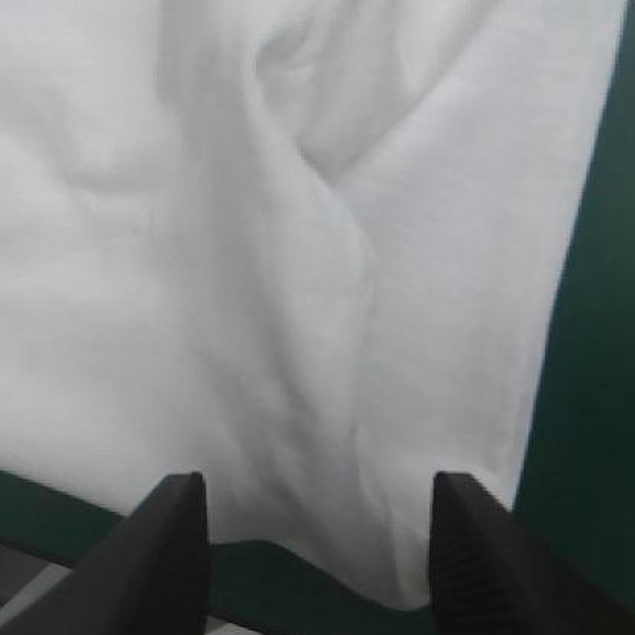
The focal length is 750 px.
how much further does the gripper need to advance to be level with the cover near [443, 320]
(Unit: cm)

approximately 2.5 cm

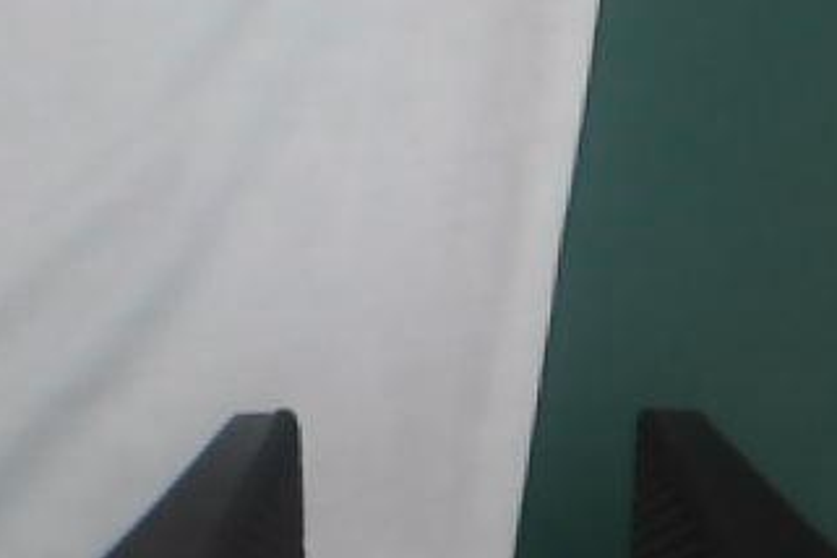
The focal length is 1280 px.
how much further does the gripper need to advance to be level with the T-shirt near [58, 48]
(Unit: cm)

approximately 15.6 cm

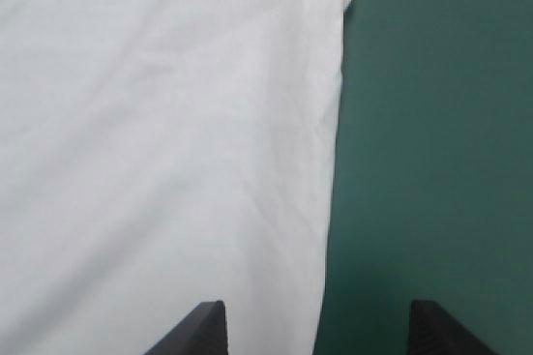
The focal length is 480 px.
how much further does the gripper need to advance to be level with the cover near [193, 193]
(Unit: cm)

approximately 7.9 cm

